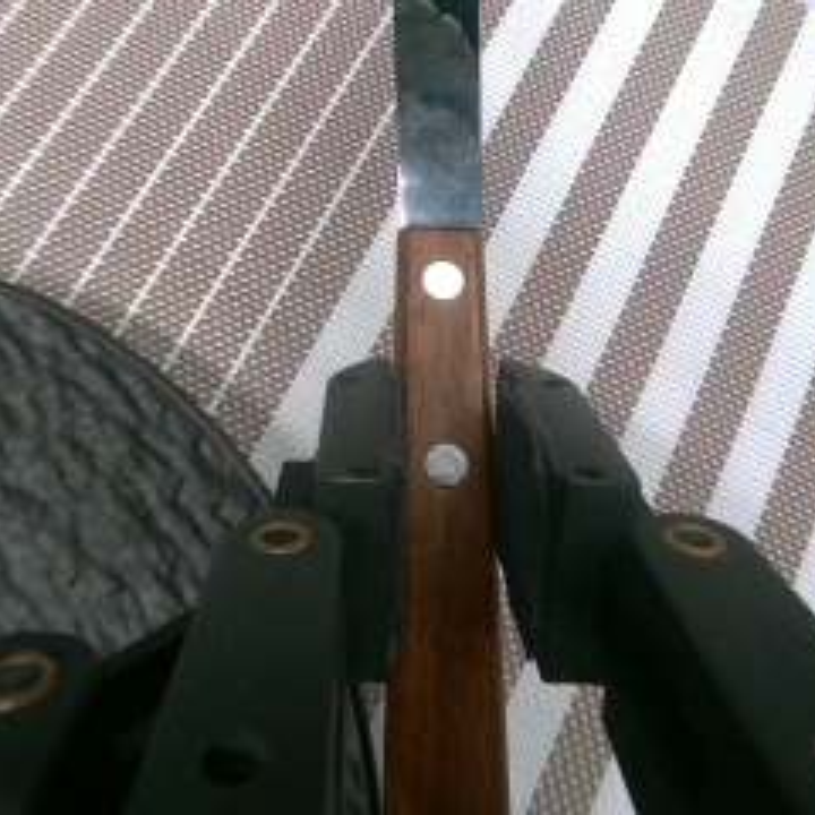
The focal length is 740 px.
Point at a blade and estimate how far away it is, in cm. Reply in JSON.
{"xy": [449, 39], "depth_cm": 10.7}
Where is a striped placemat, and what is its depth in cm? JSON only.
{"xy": [789, 215], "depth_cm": 17.4}
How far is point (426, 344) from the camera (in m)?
0.097
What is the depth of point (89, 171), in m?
0.163
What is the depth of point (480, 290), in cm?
9.8
